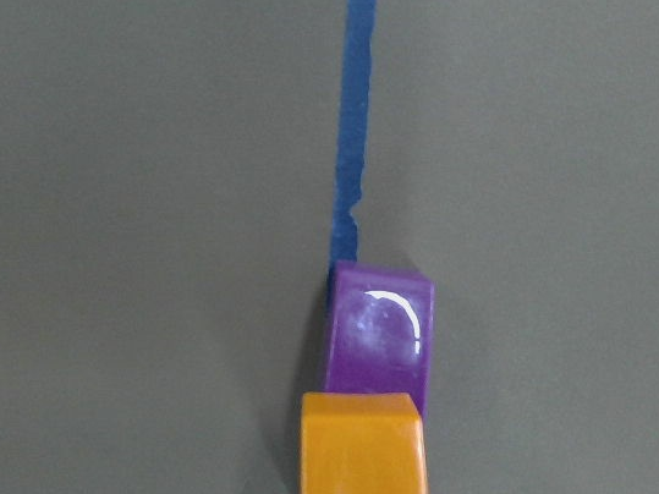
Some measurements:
Taking depth into account, what's the distance between the surface at <550, 16> and the surface at <510, 7> (mm)?
Answer: 14mm
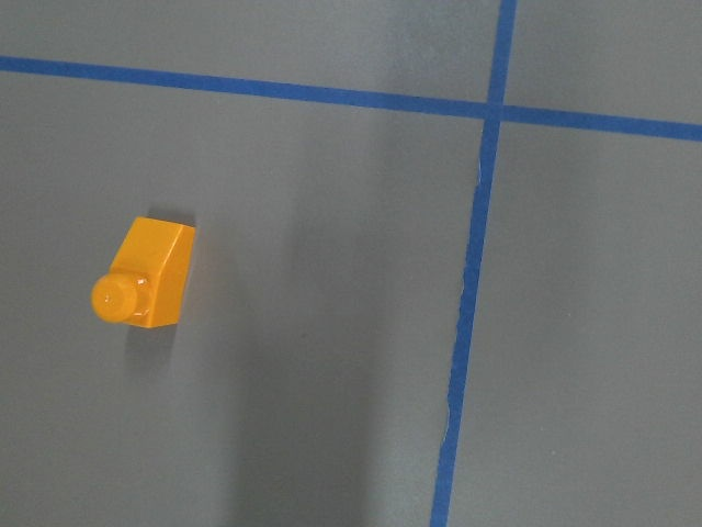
Taking depth into account, what's the distance between the surface at <68, 77> and the surface at <63, 81> (mm)?
Answer: 5mm
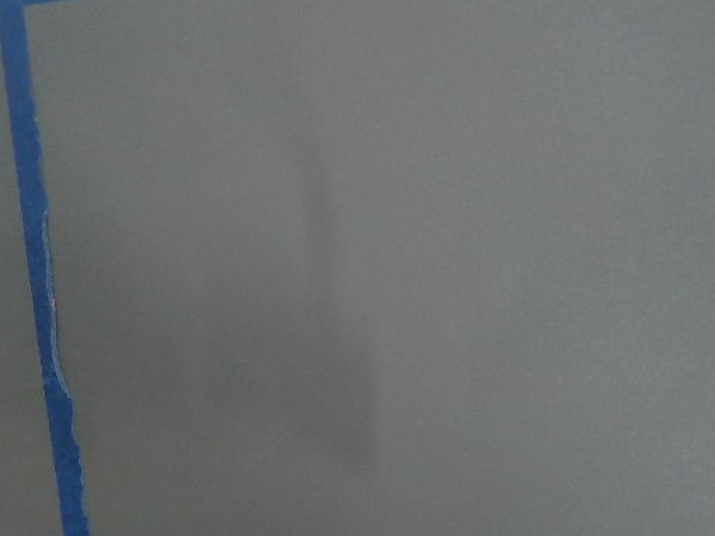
Taking depth into account, what's the distance between the surface at <138, 417> and the surface at <516, 226> (mm)?
Answer: 147mm
